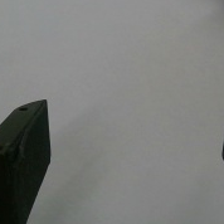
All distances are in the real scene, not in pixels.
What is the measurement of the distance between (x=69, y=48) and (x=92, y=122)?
0.07 metres

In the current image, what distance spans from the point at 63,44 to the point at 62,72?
0.095 feet

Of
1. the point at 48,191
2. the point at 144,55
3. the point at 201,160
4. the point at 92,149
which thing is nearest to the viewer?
the point at 48,191

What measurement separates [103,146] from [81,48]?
8.8 centimetres

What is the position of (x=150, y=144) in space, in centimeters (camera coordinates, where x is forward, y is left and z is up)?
(19.4, -2.7, -2.3)

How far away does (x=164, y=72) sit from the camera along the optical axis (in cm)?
24.1

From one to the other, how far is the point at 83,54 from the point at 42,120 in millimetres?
132

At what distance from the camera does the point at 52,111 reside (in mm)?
182

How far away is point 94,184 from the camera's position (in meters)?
0.17

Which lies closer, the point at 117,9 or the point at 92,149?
the point at 92,149

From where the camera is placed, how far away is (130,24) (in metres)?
0.26

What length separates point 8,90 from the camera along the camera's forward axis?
0.18 metres

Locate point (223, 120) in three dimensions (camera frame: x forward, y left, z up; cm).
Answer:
(23.4, -9.5, -0.7)

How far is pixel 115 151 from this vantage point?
0.18m

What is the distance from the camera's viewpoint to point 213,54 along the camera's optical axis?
28.1 centimetres

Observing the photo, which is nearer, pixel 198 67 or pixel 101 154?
pixel 101 154

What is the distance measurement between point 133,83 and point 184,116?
0.158 ft

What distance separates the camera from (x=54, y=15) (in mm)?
234

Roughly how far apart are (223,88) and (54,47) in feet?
0.52

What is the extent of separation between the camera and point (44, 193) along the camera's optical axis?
152mm

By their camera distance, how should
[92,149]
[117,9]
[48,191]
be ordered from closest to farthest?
[48,191], [92,149], [117,9]

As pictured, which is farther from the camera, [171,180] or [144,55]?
[144,55]

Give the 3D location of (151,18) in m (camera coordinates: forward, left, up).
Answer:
(0.279, -0.040, 0.095)
